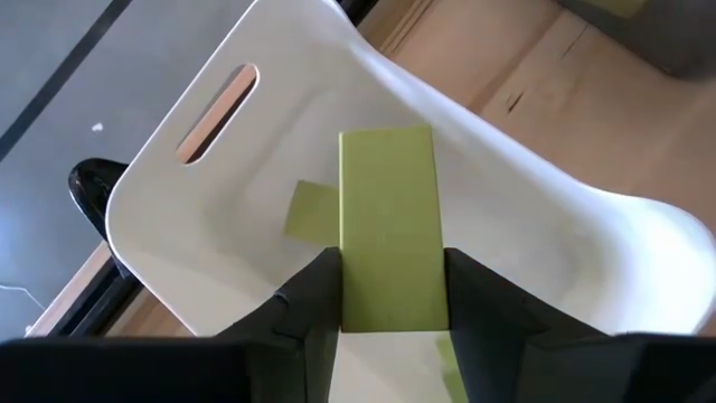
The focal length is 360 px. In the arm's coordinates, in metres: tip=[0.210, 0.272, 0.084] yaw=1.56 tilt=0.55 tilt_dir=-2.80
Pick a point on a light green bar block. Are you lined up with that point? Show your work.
Light green bar block: at (392, 236)
Going straight down, the gripper lands at: (394, 267)
Offset right in the picture ≈ 0.001 m
Offset up in the picture ≈ 0.008 m
Picture right, in the arm's axes = (cos(yaw), sin(yaw)) = (cos(1.56), sin(1.56)) = (0.011, 1.000)
Picture up, in the arm's axes = (-sin(yaw), cos(yaw)) = (-1.000, 0.011)
Move = offset right × picture right + offset up × picture up = 0.001 × (0.011, 1.000) + 0.008 × (-1.000, 0.011) = (-0.008, 0.001) m
Goal = tip + move = (0.210, 0.272) + (-0.008, 0.001) = (0.202, 0.273) m
Length of the move = √((-0.008)² + 0.001²) = 0.008 m
Lined up (within 0.02 m)? 0.008 < 0.02, so yes
